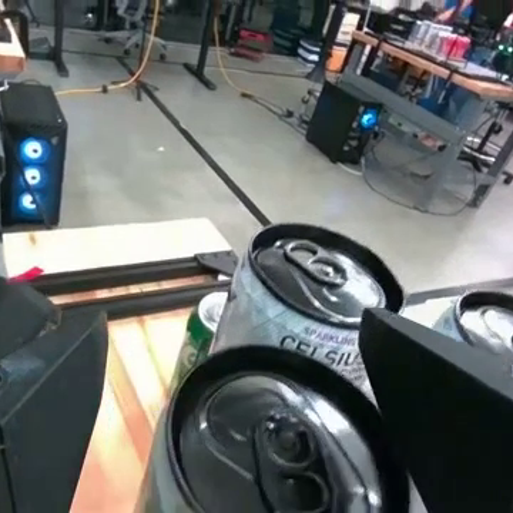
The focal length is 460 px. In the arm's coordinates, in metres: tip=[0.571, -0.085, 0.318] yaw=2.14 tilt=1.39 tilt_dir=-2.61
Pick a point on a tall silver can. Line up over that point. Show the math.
Tall silver can: at (268, 421)
Where the gripper would land: (235, 367)
Gap right in the image ≈ 0.008 m
Gap up in the image ≈ -0.013 m
Image right, in the arm's axes = (cos(yaw), sin(yaw)) = (cos(2.14), sin(2.14)) = (-0.539, 0.842)
Image up, in the arm's axes = (-sin(yaw), cos(yaw)) = (-0.842, -0.539)
Move = gap right · image right + gap up · image up = 0.008 · (-0.539, 0.842) + (-0.013) · (-0.842, -0.539) = (0.007, 0.014) m
Target = tip + move = (0.571, -0.085) + (0.007, 0.014) = (0.578, -0.071) m
Length of the move = √(0.007² + 0.014²) = 0.016 m
Lined up before moving (within 0.02 m)? 0.016 < 0.02, so yes
